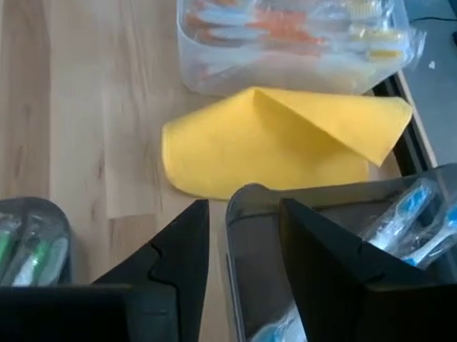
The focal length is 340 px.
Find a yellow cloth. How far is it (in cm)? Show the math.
Location: (284, 139)
Opposite edges: (163, 153), (408, 121)
Span in the image = √((408 − 163)² + (153 − 121)²) = 247 px
Real span ≈ 21.0 cm
Distance = focal length × real span / span in the image = 340 × 21.0 / 247 = 28.9 cm
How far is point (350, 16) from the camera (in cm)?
30.4
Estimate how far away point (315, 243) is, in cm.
7.5
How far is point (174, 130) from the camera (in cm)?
27.1
